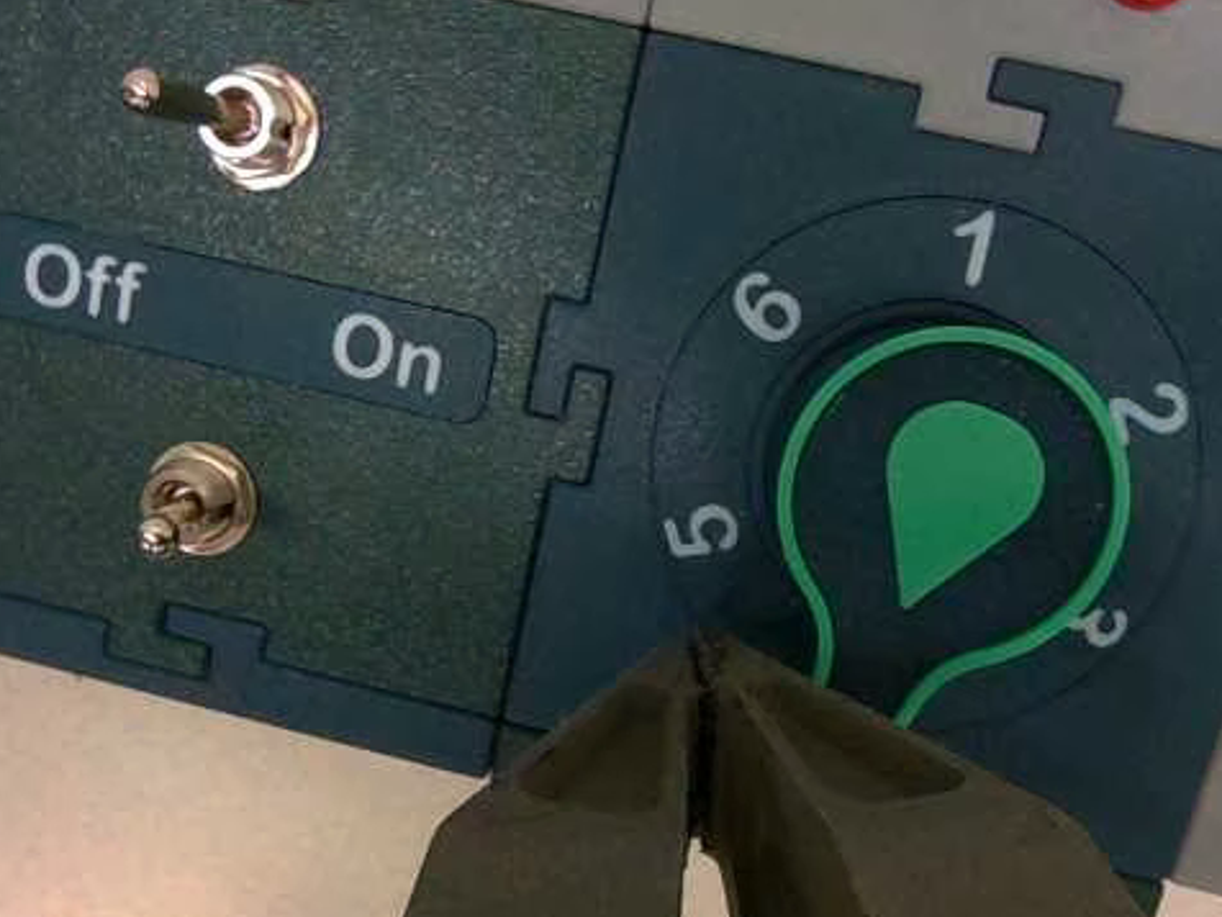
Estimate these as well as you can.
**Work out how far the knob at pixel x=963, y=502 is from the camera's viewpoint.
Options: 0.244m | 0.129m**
0.129m

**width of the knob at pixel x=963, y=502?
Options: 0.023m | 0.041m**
0.041m

